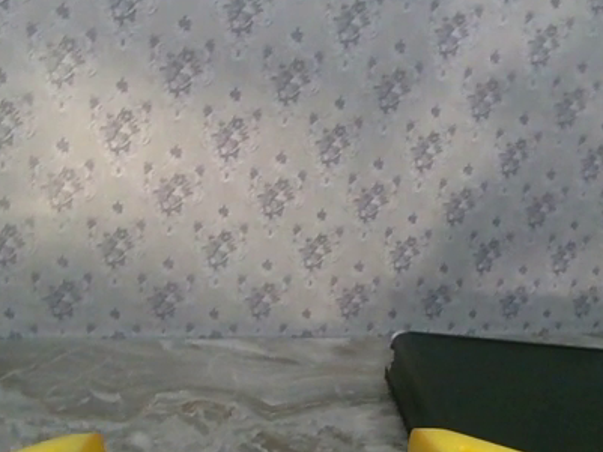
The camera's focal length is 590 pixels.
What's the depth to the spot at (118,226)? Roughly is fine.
63 centimeters
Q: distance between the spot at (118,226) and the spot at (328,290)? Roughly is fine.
26 centimeters
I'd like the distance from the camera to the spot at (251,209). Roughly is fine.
67 centimeters
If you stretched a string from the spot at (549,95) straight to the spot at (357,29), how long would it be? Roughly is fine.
26 centimeters
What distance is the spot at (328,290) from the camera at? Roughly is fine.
73 centimeters
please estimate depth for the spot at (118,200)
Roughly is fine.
62 centimeters
